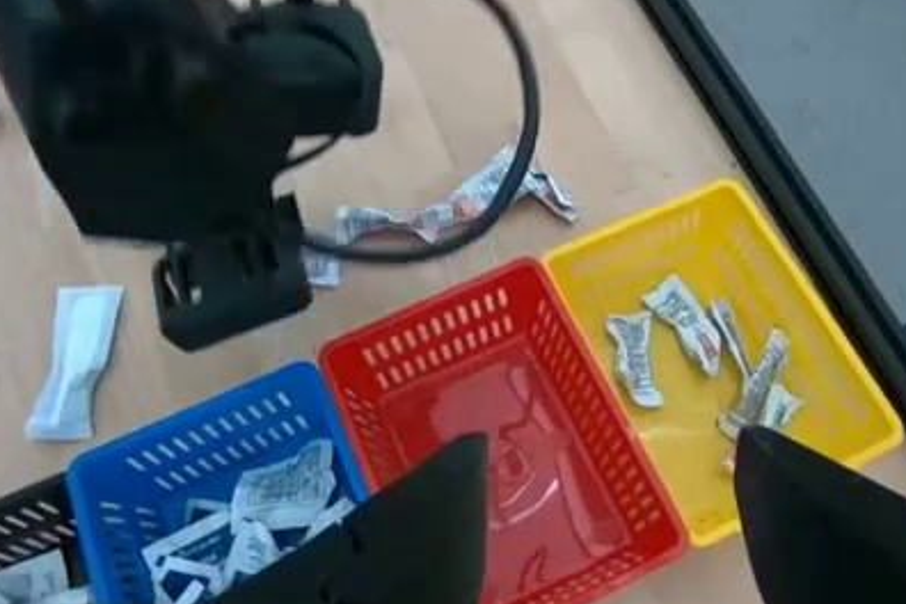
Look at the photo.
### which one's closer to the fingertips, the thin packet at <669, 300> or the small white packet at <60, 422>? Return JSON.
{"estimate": "thin packet"}

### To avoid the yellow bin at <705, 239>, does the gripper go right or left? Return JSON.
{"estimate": "left"}

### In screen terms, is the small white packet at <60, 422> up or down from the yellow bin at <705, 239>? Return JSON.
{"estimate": "down"}

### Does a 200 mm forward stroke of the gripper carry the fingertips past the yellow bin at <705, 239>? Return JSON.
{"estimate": false}

